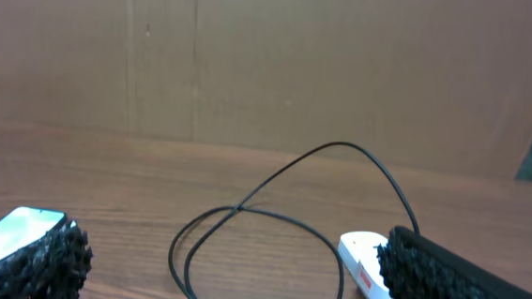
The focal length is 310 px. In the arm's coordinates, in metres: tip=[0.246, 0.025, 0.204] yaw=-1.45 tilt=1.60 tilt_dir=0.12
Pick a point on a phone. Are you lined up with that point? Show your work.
Phone: at (24, 225)
Spot straight below the gripper: below the image
Error right in the image ≈ -0.262 m
Error up in the image ≈ 0.229 m
Image right, in the arm's axes = (cos(yaw), sin(yaw)) = (cos(-1.45), sin(-1.45)) = (0.121, -0.993)
Image up, in the arm's axes = (-sin(yaw), cos(yaw)) = (0.993, 0.121)
Move = error right × image right + error up × image up = -0.262 × (0.121, -0.993) + 0.229 × (0.993, 0.121) = (0.196, 0.288) m
Target = tip + move = (0.246, 0.025) + (0.196, 0.288) = (0.442, 0.313) m
Distance to move = √(0.196² + 0.288²) = 0.348 m
Lined up (within 0.02 m)? 0.348 ≥ 0.02, so no
